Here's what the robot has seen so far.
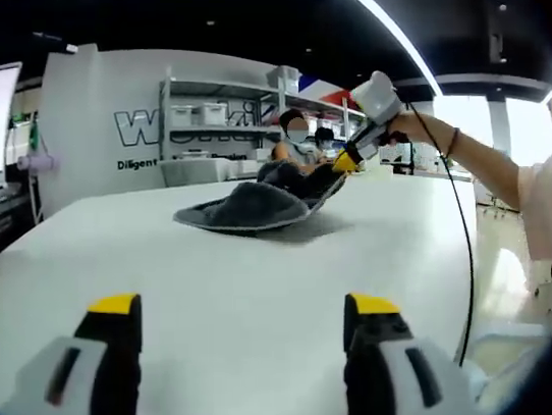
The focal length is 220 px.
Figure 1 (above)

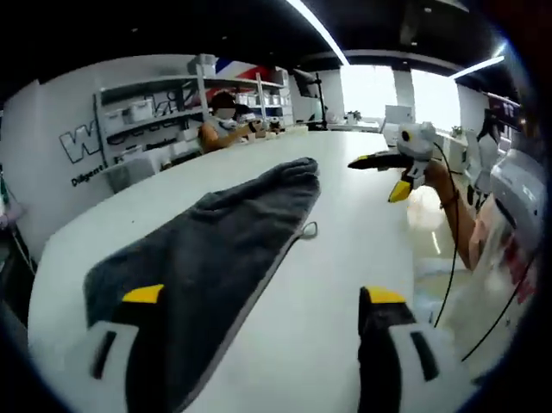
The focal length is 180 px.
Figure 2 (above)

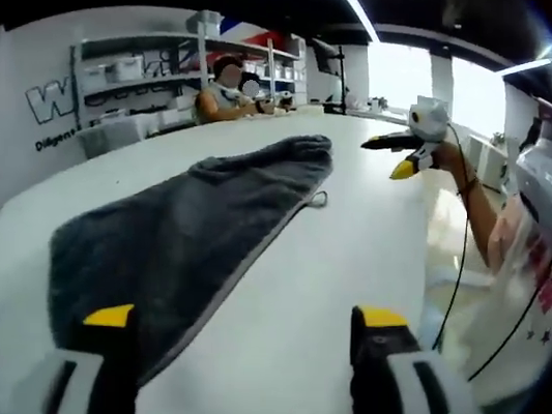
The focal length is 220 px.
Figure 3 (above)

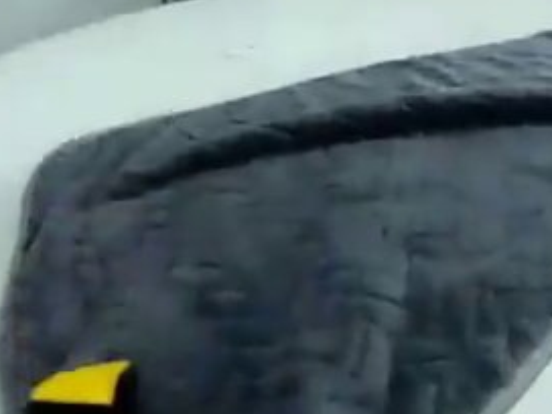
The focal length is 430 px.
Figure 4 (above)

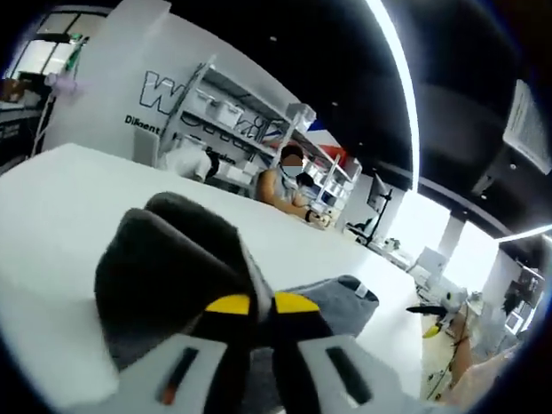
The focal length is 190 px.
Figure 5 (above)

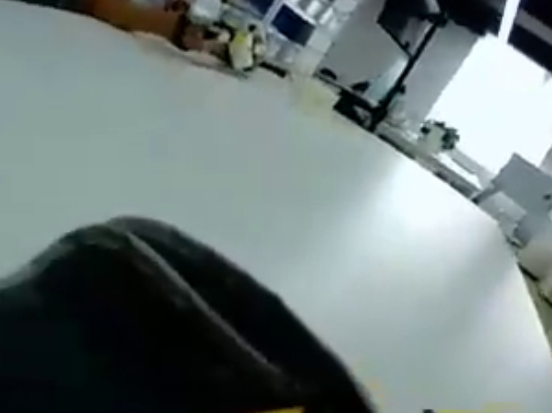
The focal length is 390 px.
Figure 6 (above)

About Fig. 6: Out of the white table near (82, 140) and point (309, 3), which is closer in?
white table near (82, 140)
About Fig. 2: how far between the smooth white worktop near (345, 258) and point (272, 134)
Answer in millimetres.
1398
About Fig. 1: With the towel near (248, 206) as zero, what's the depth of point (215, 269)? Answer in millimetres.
-120
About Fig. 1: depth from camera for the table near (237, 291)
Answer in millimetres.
198
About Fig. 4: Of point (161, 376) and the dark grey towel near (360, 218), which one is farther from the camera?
dark grey towel near (360, 218)
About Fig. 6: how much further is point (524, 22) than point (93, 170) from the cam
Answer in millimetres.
3437
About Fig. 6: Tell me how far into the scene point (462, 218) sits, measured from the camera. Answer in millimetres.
887
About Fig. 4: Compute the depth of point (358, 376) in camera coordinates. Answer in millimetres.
141
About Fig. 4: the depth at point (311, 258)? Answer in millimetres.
187
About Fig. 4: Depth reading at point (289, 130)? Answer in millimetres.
273
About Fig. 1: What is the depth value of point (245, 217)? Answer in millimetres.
353
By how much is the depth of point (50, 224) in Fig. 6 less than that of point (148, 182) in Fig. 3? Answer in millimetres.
200
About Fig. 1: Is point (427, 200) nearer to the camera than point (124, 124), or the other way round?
point (427, 200)
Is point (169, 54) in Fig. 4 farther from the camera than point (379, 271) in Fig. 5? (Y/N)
N.
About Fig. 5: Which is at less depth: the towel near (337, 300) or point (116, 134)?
towel near (337, 300)
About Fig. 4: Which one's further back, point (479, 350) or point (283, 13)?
point (283, 13)
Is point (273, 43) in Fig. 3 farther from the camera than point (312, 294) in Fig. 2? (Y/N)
Y.
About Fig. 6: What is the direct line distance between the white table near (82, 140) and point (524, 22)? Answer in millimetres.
5171
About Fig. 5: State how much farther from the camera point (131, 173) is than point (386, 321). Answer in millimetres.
175
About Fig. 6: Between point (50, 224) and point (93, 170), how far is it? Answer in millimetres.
82
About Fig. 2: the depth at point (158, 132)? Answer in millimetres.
2272
